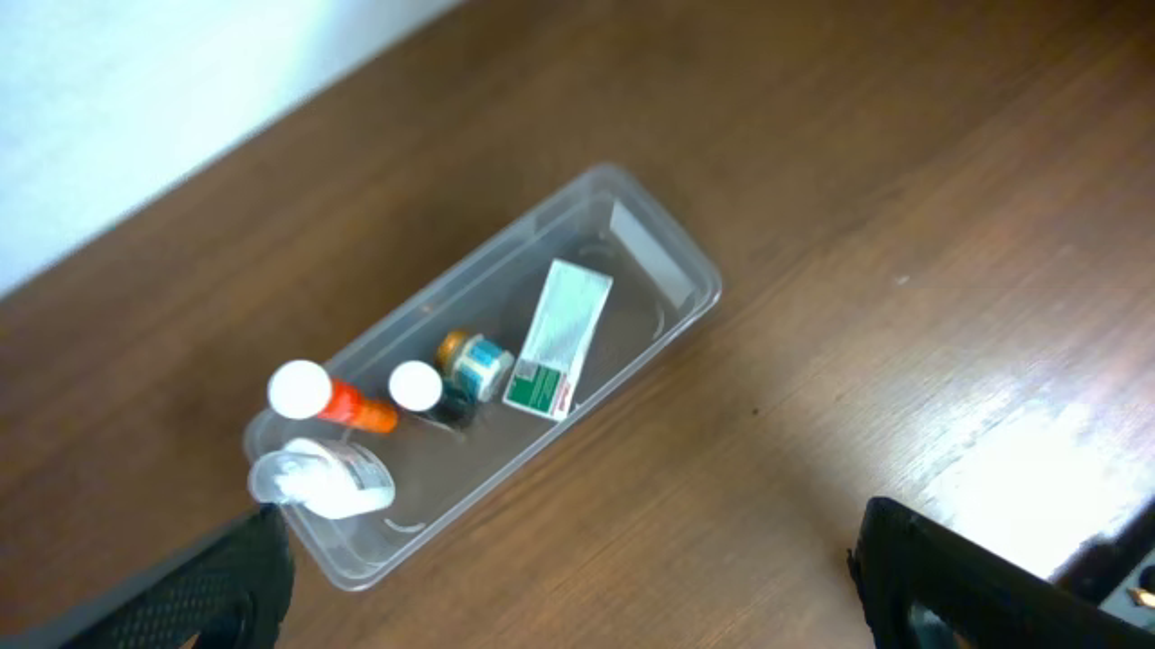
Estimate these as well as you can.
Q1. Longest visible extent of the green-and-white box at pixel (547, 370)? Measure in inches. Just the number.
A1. 4.8

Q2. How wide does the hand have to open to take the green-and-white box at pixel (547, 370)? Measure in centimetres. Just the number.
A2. 4.8

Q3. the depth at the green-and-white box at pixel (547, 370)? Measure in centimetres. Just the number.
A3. 45.6

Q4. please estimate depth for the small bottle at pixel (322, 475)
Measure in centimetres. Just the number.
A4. 36.6

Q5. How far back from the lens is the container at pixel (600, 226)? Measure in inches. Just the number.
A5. 19.5

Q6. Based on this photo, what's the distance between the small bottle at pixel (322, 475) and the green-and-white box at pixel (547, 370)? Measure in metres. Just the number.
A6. 0.174

